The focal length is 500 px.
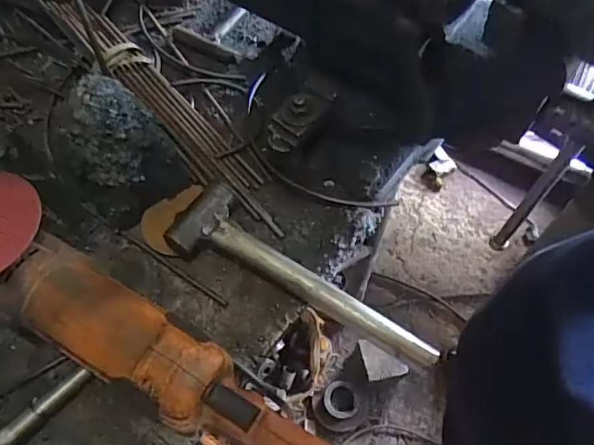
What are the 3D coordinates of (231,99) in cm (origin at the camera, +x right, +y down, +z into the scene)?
(-7.0, -13.1, 52.9)

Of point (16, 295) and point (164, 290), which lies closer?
point (16, 295)

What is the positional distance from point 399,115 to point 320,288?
6.48 inches

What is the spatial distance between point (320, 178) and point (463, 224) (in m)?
1.063

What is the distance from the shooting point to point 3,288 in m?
0.359

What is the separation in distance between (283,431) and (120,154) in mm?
248

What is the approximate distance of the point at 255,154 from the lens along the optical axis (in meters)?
0.487

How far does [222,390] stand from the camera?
0.331 m

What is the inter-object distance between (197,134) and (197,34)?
13.8cm

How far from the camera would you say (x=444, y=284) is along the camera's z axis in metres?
1.357

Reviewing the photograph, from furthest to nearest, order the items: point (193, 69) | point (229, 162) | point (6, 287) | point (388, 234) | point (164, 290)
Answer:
point (388, 234)
point (193, 69)
point (229, 162)
point (164, 290)
point (6, 287)

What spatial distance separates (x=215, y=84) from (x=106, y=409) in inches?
13.20

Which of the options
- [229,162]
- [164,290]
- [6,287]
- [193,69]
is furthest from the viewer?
[193,69]

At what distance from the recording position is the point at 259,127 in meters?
0.498

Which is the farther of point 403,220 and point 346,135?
point 403,220

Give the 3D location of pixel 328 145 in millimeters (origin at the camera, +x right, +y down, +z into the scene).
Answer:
(30, -73, 471)

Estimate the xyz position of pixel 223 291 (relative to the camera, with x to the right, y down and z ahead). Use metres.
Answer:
(-0.064, 0.060, 0.430)

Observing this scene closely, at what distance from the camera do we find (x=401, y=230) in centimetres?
143.4

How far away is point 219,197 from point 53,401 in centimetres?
20.5

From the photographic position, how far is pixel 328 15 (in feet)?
1.394

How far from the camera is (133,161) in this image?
41.3 centimetres

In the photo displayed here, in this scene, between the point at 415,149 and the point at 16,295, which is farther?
the point at 415,149

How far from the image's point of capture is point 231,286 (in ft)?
1.413
